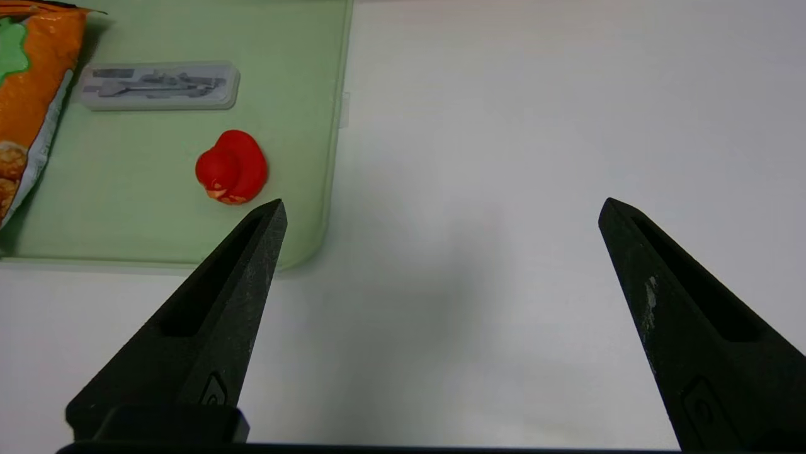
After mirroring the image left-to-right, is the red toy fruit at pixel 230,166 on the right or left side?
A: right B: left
A: right
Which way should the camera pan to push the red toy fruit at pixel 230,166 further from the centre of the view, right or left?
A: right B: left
A: right
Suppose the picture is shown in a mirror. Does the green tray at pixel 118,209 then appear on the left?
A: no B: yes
A: no
